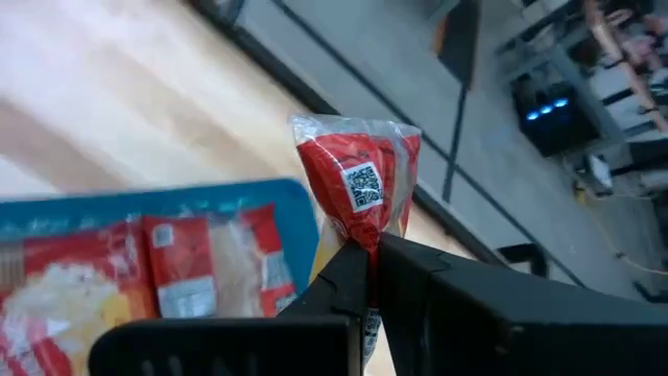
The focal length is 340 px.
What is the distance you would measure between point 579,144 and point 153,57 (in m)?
3.01

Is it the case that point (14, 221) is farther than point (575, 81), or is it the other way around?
point (575, 81)

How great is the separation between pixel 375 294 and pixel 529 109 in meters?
2.94

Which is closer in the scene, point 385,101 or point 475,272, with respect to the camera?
point 475,272

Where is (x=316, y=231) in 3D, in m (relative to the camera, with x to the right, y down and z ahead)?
(-0.016, 0.032, 0.274)

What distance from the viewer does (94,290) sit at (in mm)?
228

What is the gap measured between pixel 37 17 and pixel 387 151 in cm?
32.2

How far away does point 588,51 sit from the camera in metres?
2.16

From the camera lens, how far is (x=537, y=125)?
2.54 m

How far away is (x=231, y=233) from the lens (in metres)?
0.26

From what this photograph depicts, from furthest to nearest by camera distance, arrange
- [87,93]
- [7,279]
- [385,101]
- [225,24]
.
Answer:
[385,101] → [225,24] → [87,93] → [7,279]

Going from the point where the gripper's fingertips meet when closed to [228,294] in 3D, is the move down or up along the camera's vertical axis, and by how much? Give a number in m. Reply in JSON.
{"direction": "down", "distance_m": 0.054}

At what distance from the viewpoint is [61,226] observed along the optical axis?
0.754 ft

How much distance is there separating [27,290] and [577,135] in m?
3.06

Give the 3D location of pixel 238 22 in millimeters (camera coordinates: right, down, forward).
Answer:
(-112, -192, 383)

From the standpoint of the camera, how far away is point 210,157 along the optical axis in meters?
0.33

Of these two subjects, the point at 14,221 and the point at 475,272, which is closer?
the point at 475,272

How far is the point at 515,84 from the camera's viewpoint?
8.802 ft

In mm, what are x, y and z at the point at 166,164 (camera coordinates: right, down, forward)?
(-150, -23, 295)

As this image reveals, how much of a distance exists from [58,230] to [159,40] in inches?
7.91

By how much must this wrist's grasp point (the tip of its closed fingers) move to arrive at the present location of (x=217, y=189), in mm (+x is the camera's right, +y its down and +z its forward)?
(-109, -20, 169)

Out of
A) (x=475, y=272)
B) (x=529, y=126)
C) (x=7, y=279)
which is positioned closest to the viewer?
(x=475, y=272)

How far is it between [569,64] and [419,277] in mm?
2795

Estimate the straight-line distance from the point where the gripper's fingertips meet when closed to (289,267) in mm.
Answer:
181

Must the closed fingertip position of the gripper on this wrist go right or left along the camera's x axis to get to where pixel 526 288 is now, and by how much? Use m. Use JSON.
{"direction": "right", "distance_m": 0.020}

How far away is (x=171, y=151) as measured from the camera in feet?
0.99

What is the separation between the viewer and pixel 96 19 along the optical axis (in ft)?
0.96
